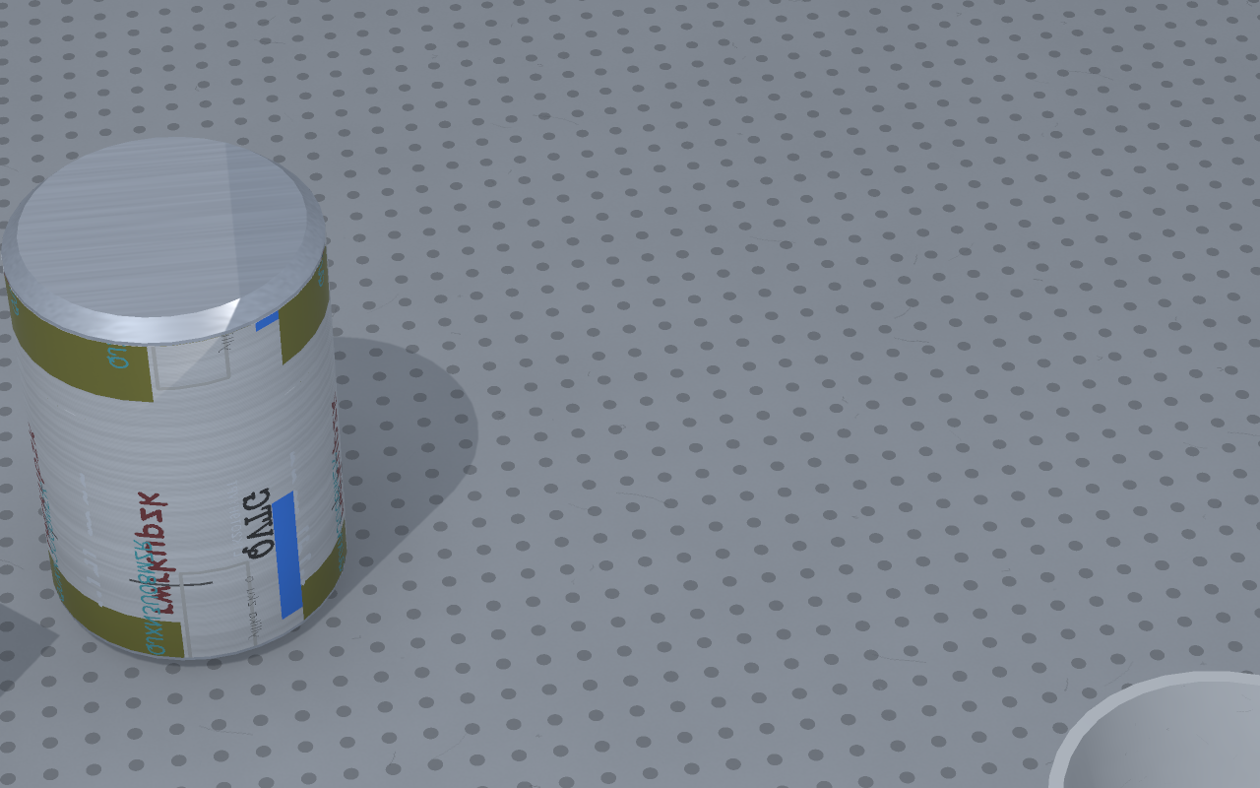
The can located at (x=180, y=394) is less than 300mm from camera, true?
No
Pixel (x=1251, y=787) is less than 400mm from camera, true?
No
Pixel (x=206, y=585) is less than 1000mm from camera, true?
Yes
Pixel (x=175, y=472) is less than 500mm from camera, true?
No
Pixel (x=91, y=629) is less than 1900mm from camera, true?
Yes
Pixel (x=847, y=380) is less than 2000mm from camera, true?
Yes
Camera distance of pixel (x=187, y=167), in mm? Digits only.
717
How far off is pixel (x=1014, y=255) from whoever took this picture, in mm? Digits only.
871
